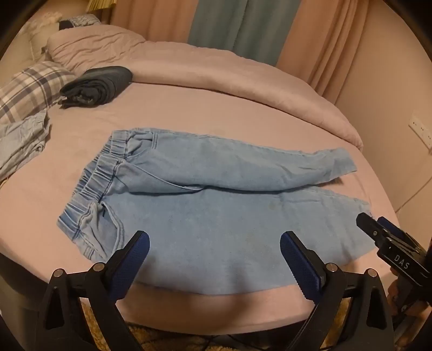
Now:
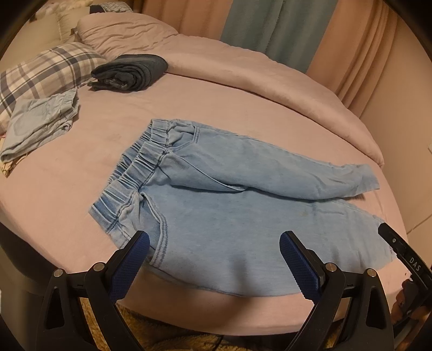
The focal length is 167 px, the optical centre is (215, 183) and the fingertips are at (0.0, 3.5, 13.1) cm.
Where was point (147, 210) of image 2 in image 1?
[106, 218]
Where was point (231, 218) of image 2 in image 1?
[189, 219]
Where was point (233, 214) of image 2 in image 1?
[191, 214]
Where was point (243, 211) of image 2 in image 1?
[201, 210]
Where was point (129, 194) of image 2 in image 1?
[88, 205]
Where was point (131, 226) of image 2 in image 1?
[91, 234]
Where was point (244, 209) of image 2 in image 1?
[202, 208]
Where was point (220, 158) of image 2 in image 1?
[177, 161]
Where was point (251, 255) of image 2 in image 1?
[213, 254]
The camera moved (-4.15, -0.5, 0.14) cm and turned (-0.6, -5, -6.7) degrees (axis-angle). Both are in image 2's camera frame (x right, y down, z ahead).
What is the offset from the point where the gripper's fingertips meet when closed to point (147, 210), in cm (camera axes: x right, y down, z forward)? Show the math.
Match in image 1: (106, 218)
Lens distortion: too large to triangulate
Depth by eye ≈ 17.4 cm
Right of the camera ≈ -7.6 cm
Down from the camera ≈ 3.0 cm
From the fingertips = (right, down, depth) − fingertips = (-7.6, 3.0, 17.4) − (0.0, 3.5, 13.1) = (-7.6, -0.5, 4.3) cm
Between the fingers? no
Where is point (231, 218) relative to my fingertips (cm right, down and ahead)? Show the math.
Match in image 1: (189, 219)
Lens distortion: small
Corrected for the turn = (189, 219) rotated by (0.6, 5, 6.7) degrees = (200, 214)
Parallax in x = 200 − 231 = -31 px
Pixels from centre = 200 − 215 = -15 px
Depth = (focal length × move right − pixels from centre × move ahead) / parallax = (167 × (-4.15) − (-15) × 0.14) / (-31) = (-693.05 − (-2.1)) / (-31) = -690.95 / (-31) = 22.3 cm
Right of the camera = (x − centre x) × depth / focal length = (231 − 215) × 22.3 / 167 = 2.1 cm
Down from the camera = (y − centre y) × depth / focal length = (218 − 183) × 22.3 / 167 = 4.7 cm
From the fingertips = (right, down, depth) − fingertips = (2.1, 4.7, 22.3) − (0.0, 3.5, 13.1) = (2.1, 1.2, 9.2) cm
Between the fingers? no
